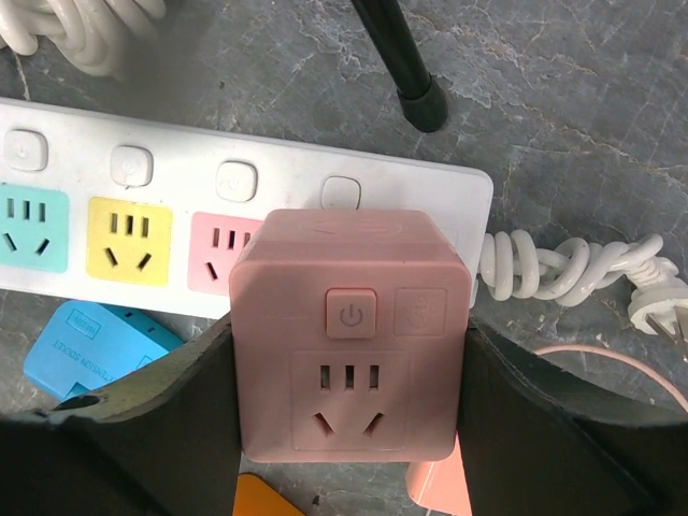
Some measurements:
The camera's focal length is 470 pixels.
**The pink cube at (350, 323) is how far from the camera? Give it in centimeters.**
11.3 centimeters.

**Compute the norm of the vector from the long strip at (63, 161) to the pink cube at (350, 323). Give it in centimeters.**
14.4 centimeters.

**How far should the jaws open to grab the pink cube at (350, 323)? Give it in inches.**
2.2 inches.

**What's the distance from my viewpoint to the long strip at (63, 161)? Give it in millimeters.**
182 millimeters.

